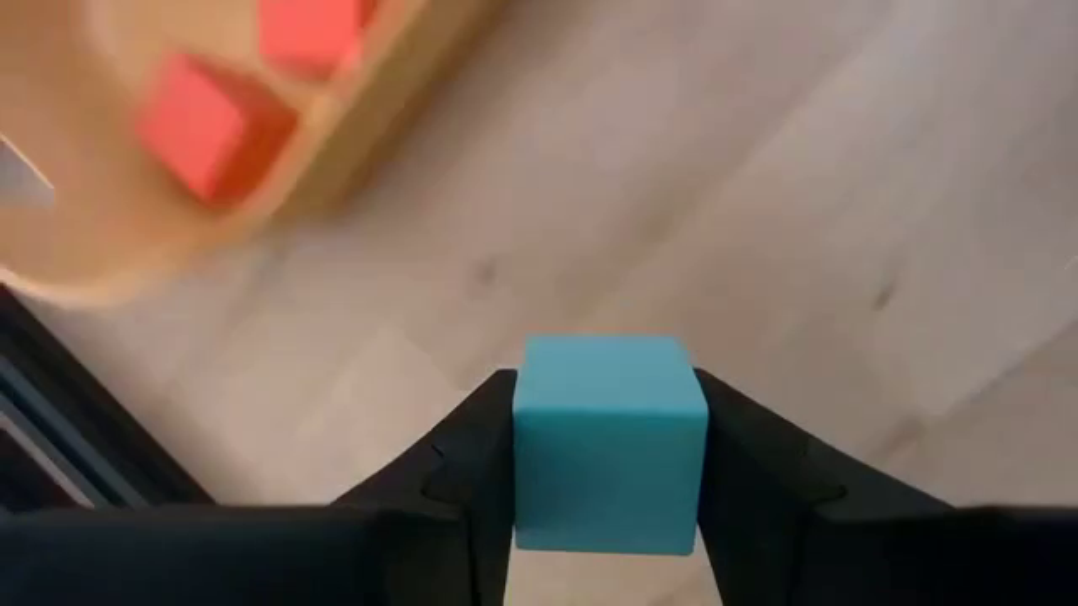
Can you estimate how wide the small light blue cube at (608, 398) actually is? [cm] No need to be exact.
3 centimeters
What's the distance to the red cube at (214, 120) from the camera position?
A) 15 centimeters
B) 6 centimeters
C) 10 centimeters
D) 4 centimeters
A
